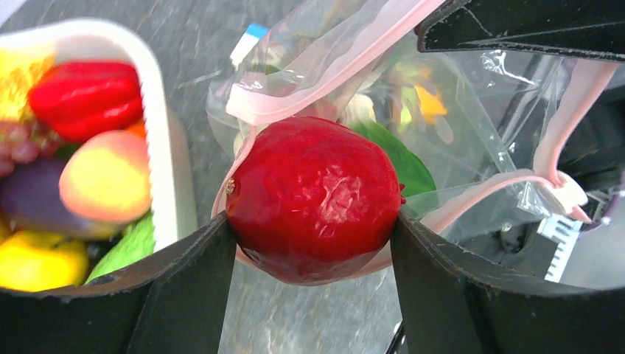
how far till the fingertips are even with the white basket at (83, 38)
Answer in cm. 21.7
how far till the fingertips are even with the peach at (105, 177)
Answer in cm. 7.9
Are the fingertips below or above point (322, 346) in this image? Above
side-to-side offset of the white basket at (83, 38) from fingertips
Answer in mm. left: 221
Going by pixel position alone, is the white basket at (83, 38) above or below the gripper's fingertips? Above
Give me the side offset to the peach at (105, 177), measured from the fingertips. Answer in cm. left: 16.5
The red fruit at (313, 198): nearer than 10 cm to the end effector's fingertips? Yes
